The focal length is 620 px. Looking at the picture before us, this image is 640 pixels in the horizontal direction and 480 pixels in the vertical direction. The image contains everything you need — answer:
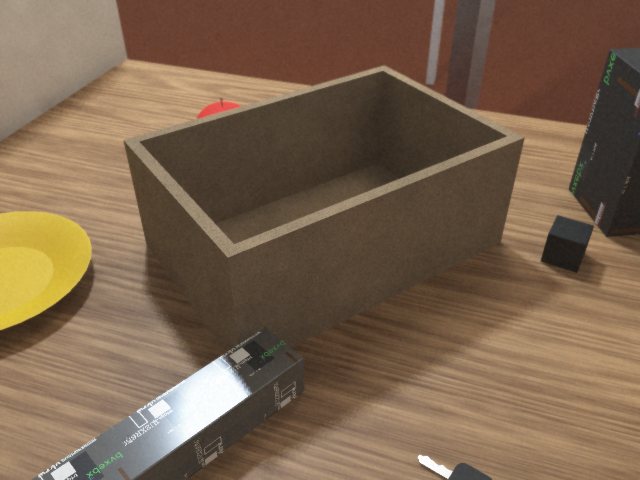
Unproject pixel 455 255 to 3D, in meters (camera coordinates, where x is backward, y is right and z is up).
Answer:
(-0.595, 0.130, -0.015)

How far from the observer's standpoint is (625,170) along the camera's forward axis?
0.596 meters

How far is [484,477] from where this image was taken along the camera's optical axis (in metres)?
0.423

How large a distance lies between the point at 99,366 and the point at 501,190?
0.388 m

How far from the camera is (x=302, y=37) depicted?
3.522 m

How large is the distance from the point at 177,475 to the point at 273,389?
86mm

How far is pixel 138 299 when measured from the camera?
1.856ft

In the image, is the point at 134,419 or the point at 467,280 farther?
the point at 467,280

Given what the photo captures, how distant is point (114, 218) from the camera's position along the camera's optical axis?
2.181ft

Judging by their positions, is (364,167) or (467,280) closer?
(467,280)

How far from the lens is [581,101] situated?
112.95 inches

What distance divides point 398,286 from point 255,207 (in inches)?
7.64

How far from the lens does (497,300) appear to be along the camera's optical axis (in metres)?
0.565

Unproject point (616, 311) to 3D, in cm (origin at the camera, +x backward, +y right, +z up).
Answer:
(-55.3, 26.5, -6.4)

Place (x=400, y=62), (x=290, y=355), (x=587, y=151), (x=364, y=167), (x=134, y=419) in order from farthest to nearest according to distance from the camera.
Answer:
(x=400, y=62) > (x=364, y=167) > (x=587, y=151) > (x=290, y=355) > (x=134, y=419)

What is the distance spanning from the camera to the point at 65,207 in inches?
26.81

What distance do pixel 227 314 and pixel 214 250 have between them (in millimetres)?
58

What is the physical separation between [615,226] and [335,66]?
271.9 cm

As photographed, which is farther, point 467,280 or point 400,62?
point 400,62

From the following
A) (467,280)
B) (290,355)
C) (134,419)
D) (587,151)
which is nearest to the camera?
(134,419)

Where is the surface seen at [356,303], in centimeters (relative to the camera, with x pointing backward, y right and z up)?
(-54.1, 3.2, -5.5)

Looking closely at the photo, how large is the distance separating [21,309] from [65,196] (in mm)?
191

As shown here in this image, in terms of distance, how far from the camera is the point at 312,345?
522 millimetres
